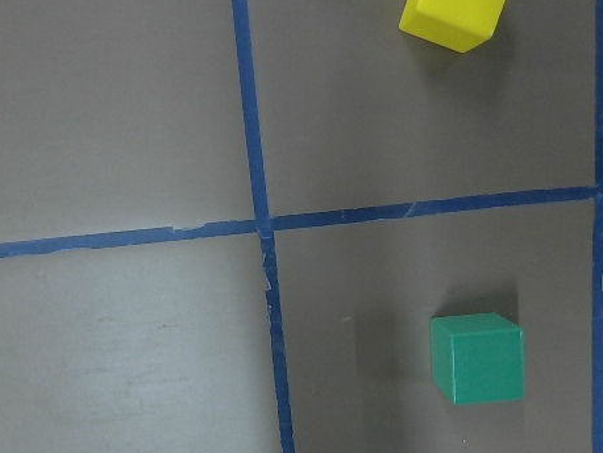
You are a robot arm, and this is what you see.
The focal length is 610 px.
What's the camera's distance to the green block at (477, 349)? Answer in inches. 16
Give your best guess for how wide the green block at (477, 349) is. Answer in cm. 6
